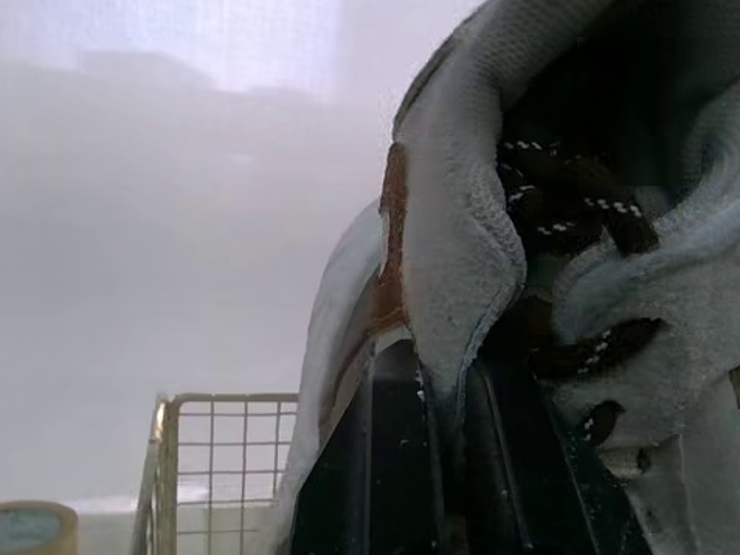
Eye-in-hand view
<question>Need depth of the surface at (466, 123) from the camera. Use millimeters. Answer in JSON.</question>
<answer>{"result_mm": 81}</answer>
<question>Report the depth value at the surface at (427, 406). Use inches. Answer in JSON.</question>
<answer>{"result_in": 2.9}</answer>
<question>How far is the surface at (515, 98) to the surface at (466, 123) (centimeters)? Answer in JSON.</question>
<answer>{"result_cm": 0.8}</answer>
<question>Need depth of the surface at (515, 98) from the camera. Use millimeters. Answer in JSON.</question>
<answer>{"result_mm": 83}</answer>
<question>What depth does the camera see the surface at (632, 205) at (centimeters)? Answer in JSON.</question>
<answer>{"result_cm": 7.9}</answer>
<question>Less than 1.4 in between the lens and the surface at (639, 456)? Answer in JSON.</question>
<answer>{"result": false}</answer>
